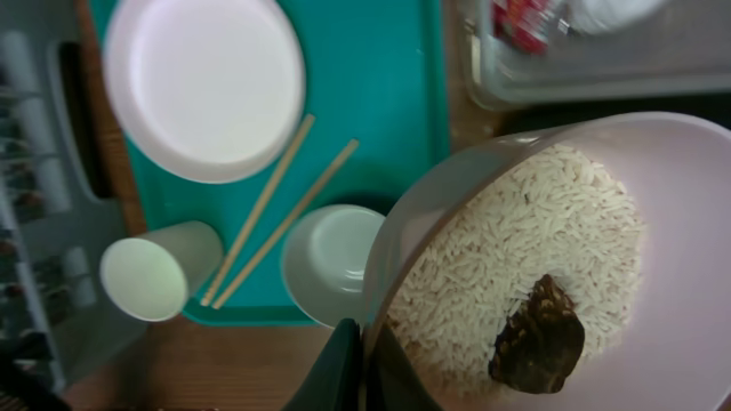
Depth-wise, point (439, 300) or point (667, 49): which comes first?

Point (439, 300).

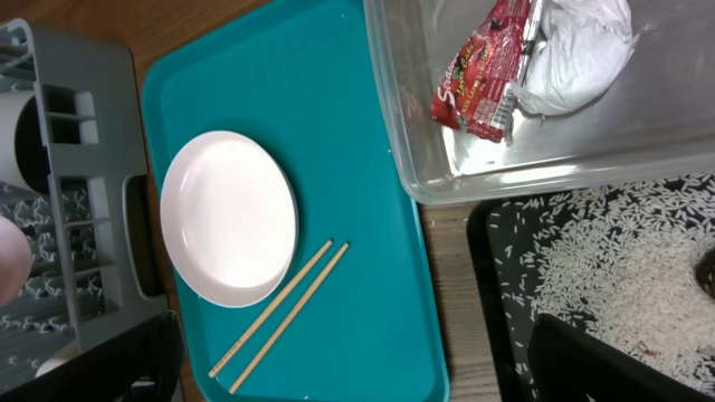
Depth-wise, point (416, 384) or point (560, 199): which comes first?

Point (560, 199).

